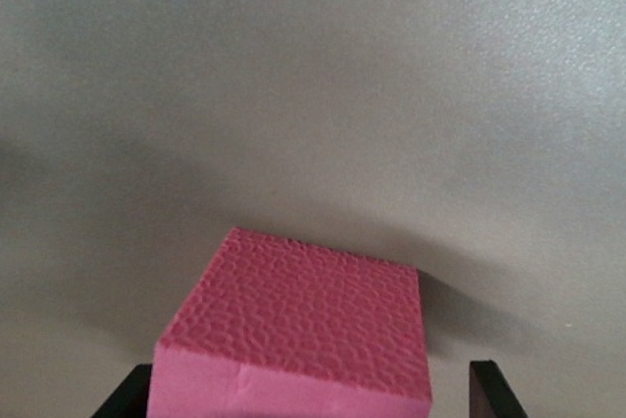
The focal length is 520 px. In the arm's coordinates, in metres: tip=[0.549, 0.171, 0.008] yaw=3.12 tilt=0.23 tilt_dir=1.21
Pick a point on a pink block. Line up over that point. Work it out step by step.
Pink block: at (290, 393)
Spot straight below the gripper: (322, 346)
Error right in the image ≈ 0.001 m
Error up in the image ≈ 0.032 m, after correcting for the viewing angle (in raw pixels, the point is below the landing spot)
Image right, in the arm's axes = (cos(yaw), sin(yaw)) = (cos(3.12), sin(3.12)) = (-1.000, 0.022)
Image up, in the arm's axes = (-sin(yaw), cos(yaw)) = (-0.022, -1.000)
Move = error right · image right + error up · image up = 0.001 · (-1.000, 0.022) + 0.032 · (-0.022, -1.000) = (-0.002, -0.032) m
New position = tip + move = (0.549, 0.171) + (-0.002, -0.032) = (0.547, 0.139) m
Length of the move = √((-0.002)² + (-0.032)²) = 0.032 m
Lined up before moving (within 0.02 m)? 0.032 ≥ 0.02, so no
